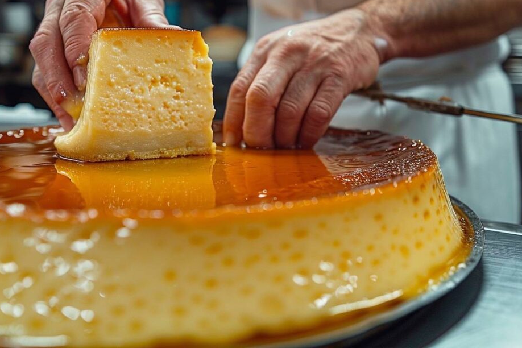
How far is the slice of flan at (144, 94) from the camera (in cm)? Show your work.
Opposite edges: (53, 144), (215, 144)
True size ~ 23.4 cm
Apparent size = 215 - 53 = 162 px
Focal length ~ 630 px
Depth = focal length * true size / apparent size = 630 * 23.4 / 162 = 91.0 cm
